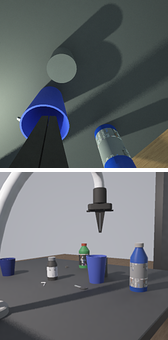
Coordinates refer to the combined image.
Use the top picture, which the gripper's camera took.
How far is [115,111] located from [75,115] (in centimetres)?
9.5

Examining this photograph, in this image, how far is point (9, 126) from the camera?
32.9 centimetres

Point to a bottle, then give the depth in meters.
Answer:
(112,148), 0.292 meters

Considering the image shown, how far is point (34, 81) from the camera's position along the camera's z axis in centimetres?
29.8

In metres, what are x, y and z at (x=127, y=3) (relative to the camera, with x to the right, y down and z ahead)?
(0.078, -0.148, 0.271)

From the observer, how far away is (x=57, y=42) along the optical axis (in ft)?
0.907

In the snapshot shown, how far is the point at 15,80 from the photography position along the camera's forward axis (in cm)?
29.1

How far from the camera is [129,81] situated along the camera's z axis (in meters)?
0.329

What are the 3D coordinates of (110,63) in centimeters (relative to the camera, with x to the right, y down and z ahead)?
(5.5, -4.4, 30.8)

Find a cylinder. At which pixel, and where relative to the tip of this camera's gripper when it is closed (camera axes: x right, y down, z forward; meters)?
(61, 66), offset (-0.004, -0.055, 0.093)

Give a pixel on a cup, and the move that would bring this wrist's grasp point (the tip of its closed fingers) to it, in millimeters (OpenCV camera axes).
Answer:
(34, 114), offset (-70, 33, 157)

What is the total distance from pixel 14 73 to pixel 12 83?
2.3cm

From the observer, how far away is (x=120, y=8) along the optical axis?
0.272m

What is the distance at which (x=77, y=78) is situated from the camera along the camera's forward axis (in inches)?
12.18

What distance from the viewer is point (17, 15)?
24.8cm
